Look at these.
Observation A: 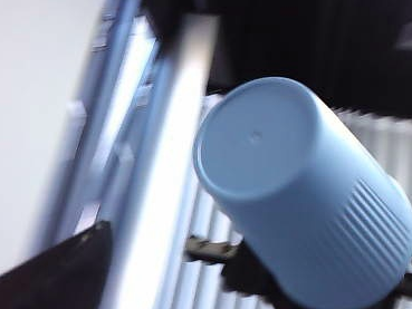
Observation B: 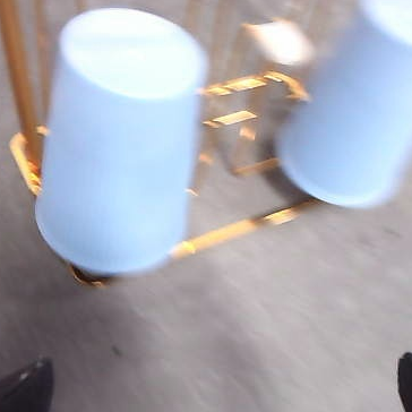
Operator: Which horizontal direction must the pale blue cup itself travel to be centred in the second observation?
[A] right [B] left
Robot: [A]
